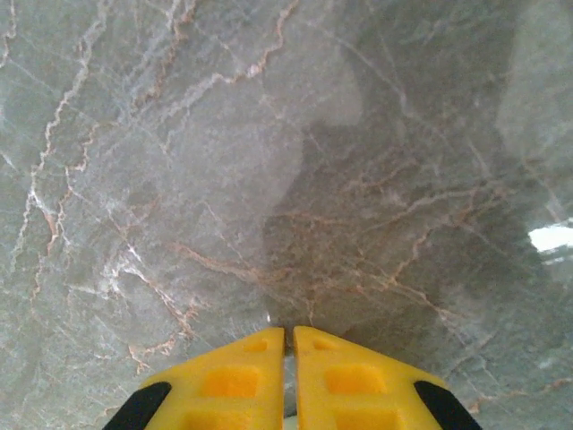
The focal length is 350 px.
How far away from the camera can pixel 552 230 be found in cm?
6.1

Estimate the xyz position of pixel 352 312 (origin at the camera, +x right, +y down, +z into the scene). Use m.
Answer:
(0.015, 0.023, 0.082)

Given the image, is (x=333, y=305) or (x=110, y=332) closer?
(x=333, y=305)

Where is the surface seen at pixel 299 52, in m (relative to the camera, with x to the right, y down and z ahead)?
(0.002, -0.028, 0.060)

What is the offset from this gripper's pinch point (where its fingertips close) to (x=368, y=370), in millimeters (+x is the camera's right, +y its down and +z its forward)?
(15, -3, -24)

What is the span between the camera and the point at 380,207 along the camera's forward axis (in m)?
0.069

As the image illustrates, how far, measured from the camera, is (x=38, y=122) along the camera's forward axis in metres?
0.085

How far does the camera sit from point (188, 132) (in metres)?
0.074

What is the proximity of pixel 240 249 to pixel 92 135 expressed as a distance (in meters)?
0.044

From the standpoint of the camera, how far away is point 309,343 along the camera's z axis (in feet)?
0.261

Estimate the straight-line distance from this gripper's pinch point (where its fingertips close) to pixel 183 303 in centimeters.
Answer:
3.2

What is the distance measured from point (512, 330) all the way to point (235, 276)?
62mm

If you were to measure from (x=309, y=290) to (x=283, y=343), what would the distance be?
0.044 feet

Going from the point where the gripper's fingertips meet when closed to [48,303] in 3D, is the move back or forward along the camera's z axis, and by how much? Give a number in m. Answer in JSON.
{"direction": "forward", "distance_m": 0.026}

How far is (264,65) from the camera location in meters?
0.063

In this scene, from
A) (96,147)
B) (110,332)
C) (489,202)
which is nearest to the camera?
(489,202)

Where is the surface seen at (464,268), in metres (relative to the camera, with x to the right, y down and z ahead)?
(0.035, 0.011, 0.069)

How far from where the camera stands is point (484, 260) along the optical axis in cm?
6.7

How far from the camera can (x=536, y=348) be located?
2.85 inches

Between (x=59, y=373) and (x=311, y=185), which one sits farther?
(x=59, y=373)

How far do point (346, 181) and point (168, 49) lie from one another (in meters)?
0.043

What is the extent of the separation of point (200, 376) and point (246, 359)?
0.033ft

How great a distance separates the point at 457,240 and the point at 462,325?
2.1cm

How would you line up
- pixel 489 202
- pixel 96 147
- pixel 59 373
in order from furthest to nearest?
pixel 59 373, pixel 96 147, pixel 489 202

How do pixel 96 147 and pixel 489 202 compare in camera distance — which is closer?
pixel 489 202

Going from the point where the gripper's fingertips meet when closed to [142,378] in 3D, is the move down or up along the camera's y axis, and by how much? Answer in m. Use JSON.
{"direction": "down", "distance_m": 0.024}

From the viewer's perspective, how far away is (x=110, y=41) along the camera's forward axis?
0.229 ft
